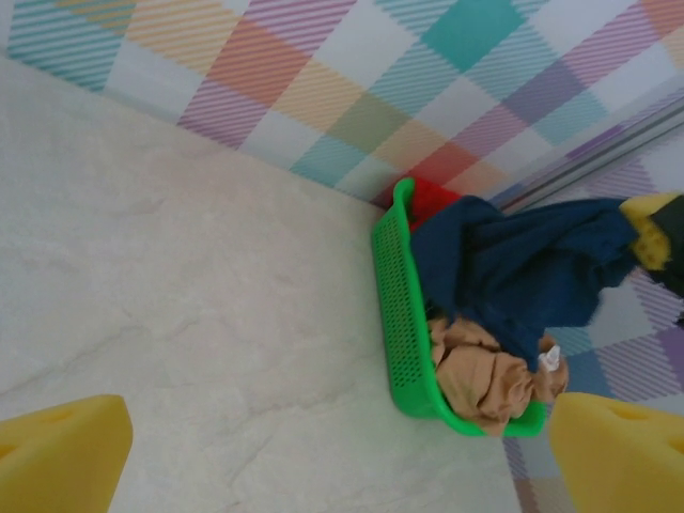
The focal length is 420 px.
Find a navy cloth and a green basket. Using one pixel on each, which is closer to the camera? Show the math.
Navy cloth: at (526, 273), depth ≈ 46.0 cm
Green basket: at (417, 394), depth ≈ 50.9 cm
Comparison: 46.0 < 50.9
Answer: navy cloth
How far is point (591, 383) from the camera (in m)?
0.67
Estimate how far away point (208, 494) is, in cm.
36.5
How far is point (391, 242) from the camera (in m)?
0.61
